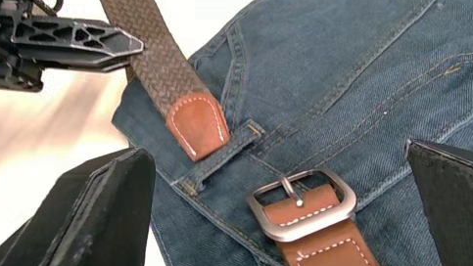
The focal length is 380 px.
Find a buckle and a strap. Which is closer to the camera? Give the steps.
Buckle: at (308, 226), depth ≈ 14.7 cm
Strap: at (193, 113), depth ≈ 21.3 cm
Compare the depths: 14.7 < 21.3
Closer to the camera: buckle
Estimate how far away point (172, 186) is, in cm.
20.6
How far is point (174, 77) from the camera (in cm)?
22.3
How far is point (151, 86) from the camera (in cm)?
22.0
